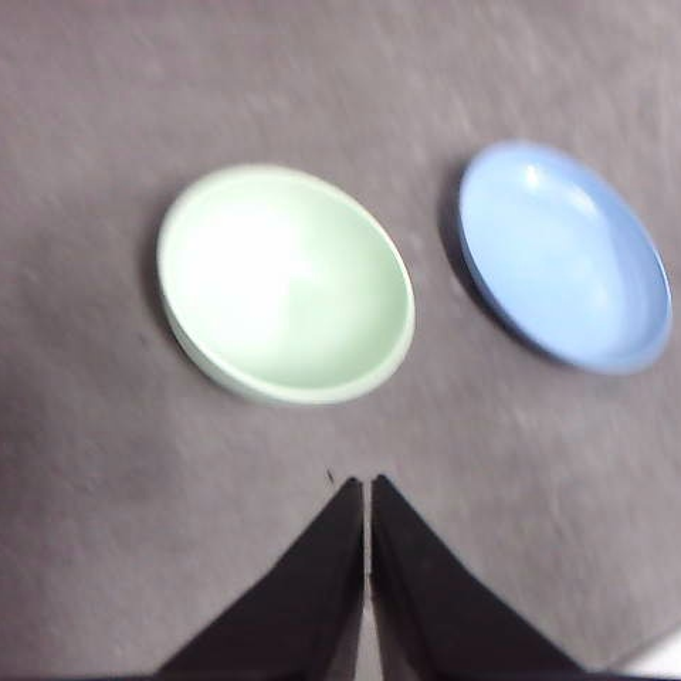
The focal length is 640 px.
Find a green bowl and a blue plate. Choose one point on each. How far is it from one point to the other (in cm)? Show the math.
Green bowl: pixel (290, 298), depth ≈ 37.6 cm
Blue plate: pixel (561, 256), depth ≈ 51.9 cm
Difference across the image ≈ 20.5 cm
Depth difference = 51.9 − 37.6 = 14.3 cm
Straight-line distance = √(difference across the image² + depth difference²) = √(20.5² + 14.3²) = 25.0 cm
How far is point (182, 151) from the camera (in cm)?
40.1
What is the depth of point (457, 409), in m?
0.410
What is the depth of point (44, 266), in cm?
33.1
